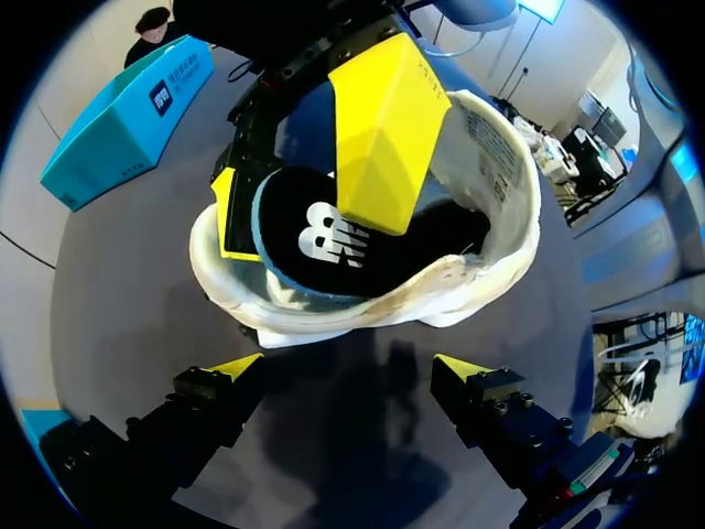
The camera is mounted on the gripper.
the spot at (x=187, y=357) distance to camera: 17 cm
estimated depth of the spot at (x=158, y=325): 17 cm
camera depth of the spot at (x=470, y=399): 6 cm
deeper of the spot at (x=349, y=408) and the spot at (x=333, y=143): the spot at (x=333, y=143)
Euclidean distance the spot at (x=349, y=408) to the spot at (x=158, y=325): 21 cm
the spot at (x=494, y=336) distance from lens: 20 cm
